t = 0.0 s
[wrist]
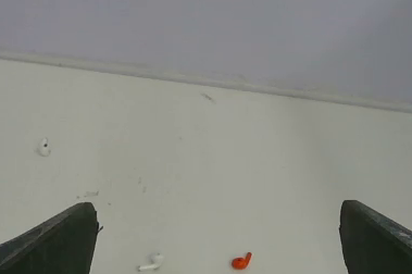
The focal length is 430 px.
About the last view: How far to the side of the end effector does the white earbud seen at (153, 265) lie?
Left by 75 mm.
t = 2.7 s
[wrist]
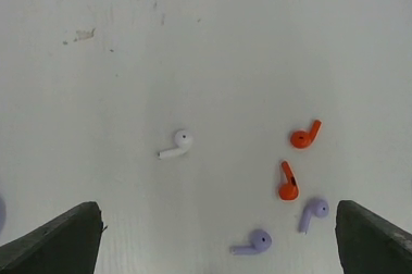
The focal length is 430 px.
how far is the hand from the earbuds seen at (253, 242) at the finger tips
201 mm.
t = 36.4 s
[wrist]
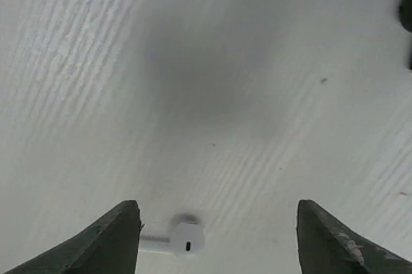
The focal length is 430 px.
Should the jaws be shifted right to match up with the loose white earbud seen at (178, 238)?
Nope.
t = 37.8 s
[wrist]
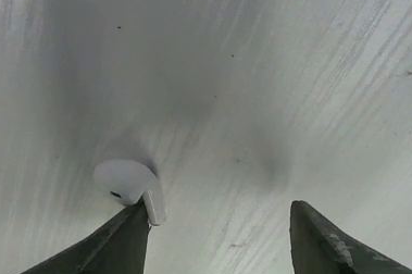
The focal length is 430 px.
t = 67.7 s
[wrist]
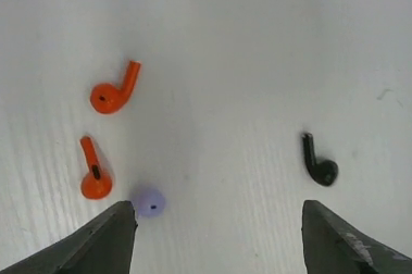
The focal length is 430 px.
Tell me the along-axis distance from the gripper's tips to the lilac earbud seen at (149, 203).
41 mm.
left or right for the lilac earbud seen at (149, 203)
Left.
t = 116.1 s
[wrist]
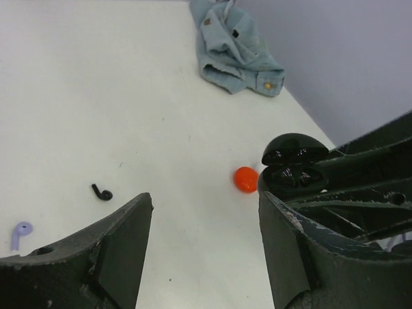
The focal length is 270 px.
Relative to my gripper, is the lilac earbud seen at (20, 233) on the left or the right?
Left.
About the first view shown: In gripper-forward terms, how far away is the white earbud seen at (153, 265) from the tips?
130 mm.
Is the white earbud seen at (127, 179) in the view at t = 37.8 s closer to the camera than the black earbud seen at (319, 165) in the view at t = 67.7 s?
Yep.
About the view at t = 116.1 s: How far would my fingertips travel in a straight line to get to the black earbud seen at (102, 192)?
257 mm.
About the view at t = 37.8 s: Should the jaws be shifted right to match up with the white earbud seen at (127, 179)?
Nope.
